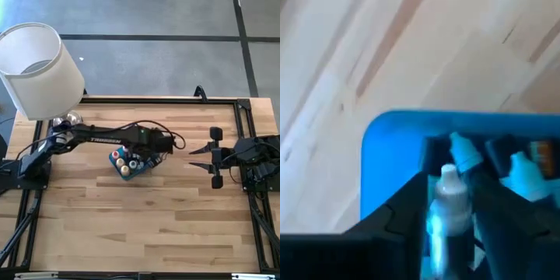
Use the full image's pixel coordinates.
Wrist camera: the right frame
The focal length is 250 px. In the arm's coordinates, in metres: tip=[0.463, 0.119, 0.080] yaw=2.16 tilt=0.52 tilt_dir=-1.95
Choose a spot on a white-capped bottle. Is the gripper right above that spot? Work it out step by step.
White-capped bottle: at (451, 195)
Going straight down, the gripper lands at: (455, 185)
Gap right in the picture ~ 0.000 m
Gap up in the picture ~ -0.004 m
Picture right, in the arm's axes = (cos(yaw), sin(yaw)) = (cos(2.16), sin(2.16)) = (-0.556, 0.831)
Picture up, in the arm's axes = (-sin(yaw), cos(yaw)) = (-0.831, -0.556)
Move = gap right * picture right + gap up * picture up = 0.000 * (-0.556, 0.831) + (-0.004) * (-0.831, -0.556) = (0.003, 0.002) m
Goal = tip + move = (0.463, 0.119) + (0.003, 0.002) = (0.466, 0.121) m
Distance to move = sqrt(0.003**2 + 0.002**2) = 0.004 m
Lined up (within 0.02 m)? 0.004 < 0.02, so yes
